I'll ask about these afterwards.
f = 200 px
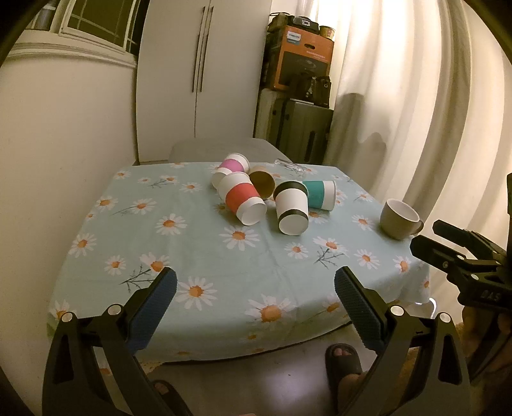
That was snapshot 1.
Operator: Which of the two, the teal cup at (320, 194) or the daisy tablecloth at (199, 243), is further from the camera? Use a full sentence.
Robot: Of the teal cup at (320, 194) and the daisy tablecloth at (199, 243), the more remote from the camera is the teal cup.
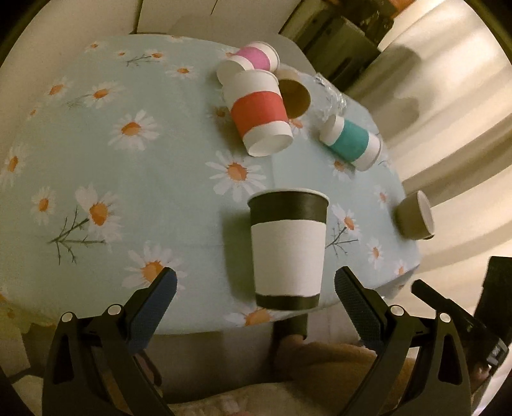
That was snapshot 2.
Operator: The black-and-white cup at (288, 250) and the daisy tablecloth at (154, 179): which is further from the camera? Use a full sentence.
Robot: Of the black-and-white cup at (288, 250) and the daisy tablecloth at (154, 179), the camera is farther from the daisy tablecloth.
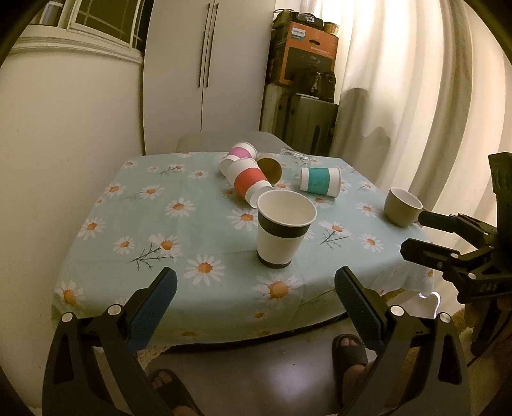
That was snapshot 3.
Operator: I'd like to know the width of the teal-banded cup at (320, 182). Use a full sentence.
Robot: The span of the teal-banded cup at (320, 182) from edge to edge is 6.3 cm.
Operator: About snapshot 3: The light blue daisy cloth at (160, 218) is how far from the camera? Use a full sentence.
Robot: Judging by eye, the light blue daisy cloth at (160, 218) is 32.6 cm from the camera.
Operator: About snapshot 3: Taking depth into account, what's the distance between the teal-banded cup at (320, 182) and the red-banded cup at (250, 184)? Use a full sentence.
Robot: distance from the teal-banded cup at (320, 182) to the red-banded cup at (250, 184) is roughly 16.9 cm
